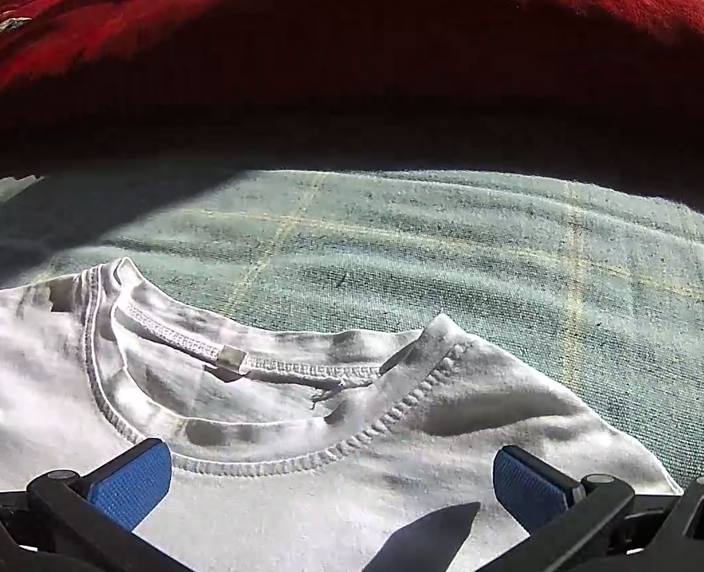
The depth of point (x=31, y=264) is 284 mm.
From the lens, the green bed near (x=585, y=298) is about 210 mm away.
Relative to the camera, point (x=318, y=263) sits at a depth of 244 mm.
